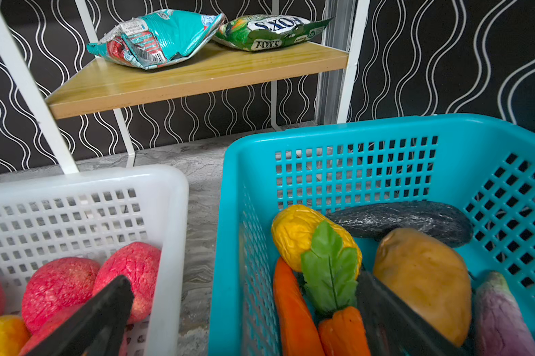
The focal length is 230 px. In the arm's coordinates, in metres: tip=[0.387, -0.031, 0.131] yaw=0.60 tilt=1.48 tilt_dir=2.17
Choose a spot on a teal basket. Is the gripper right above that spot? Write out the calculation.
Teal basket: pixel (353, 131)
Going straight down, the gripper lands at: (245, 311)
Error right in the picture ≈ 0.108 m
Error up in the picture ≈ 0.148 m
Picture right, in the arm's axes = (cos(yaw), sin(yaw)) = (cos(0.60), sin(0.60)) = (0.825, 0.565)
Picture up, in the arm's axes = (-sin(yaw), cos(yaw)) = (-0.565, 0.825)
Move = error right * picture right + error up * picture up = 0.108 * (0.825, 0.565) + 0.148 * (-0.565, 0.825) = (0.005, 0.183) m
New position = tip + move = (0.387, -0.031) + (0.005, 0.183) = (0.392, 0.152) m
Distance to move = sqrt(0.005^2 + 0.183^2) = 0.183 m
Lined up (within 0.02 m)? 0.183 >= 0.02, so no
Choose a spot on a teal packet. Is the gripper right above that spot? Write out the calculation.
Teal packet: pixel (158, 37)
Going straight down, the gripper lands at: (245, 311)
Error right in the picture ≈ -0.084 m
Error up in the picture ≈ 0.220 m
Picture right, in the arm's axes = (cos(yaw), sin(yaw)) = (cos(0.60), sin(0.60)) = (0.825, 0.565)
Picture up, in the arm's axes = (-sin(yaw), cos(yaw)) = (-0.565, 0.825)
Move = error right * picture right + error up * picture up = -0.084 * (0.825, 0.565) + 0.220 * (-0.565, 0.825) = (-0.194, 0.134) m
New position = tip + move = (0.387, -0.031) + (-0.194, 0.134) = (0.193, 0.103) m
Distance to move = sqrt((-0.194)^2 + 0.134^2) = 0.236 m
Lined up (within 0.02 m)? 0.236 >= 0.02, so no
